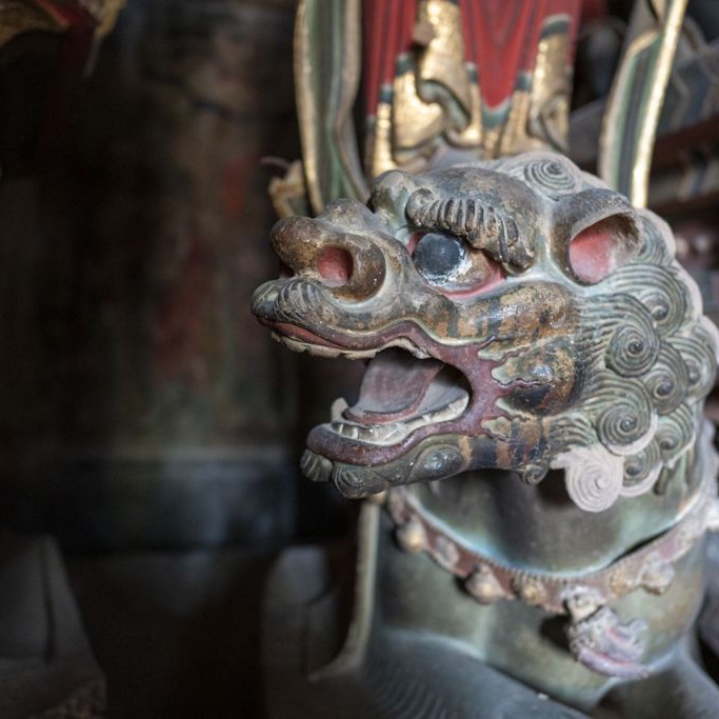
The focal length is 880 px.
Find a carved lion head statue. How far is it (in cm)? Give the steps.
Location: (496, 330)
Edge pixels: (257, 291), (716, 365)
Size in pixels = √((716 − 257)² + (365 − 291)²) = 465 px
True size ≈ 34.0 cm
Distance from the camera = focal length × true size ÷ size in pixels = 880 × 34.0 ÷ 465 = 64.3 cm
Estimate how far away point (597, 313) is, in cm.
66.0
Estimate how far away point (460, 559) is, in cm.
79.3
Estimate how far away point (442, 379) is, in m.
0.67
